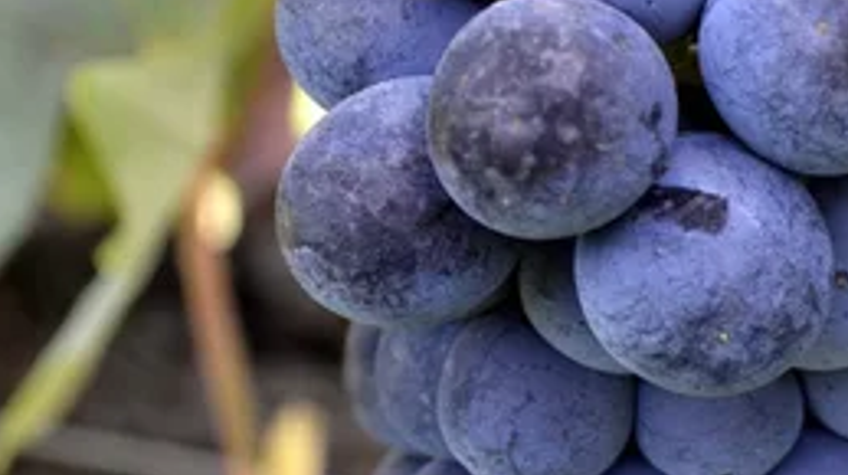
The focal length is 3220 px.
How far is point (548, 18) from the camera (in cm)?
18.3
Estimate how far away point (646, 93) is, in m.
0.185
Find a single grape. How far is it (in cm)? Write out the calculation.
Position in the image: (708, 273)
Edges: (626, 365), (797, 181)
Apparent size = √((797 - 626)² + (365 - 181)²) = 251 px
True size ≈ 1.5 cm
Depth = focal length × true size / apparent size = 3220 × 1.5 / 251 = 19.2 cm
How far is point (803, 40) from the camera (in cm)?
18.4
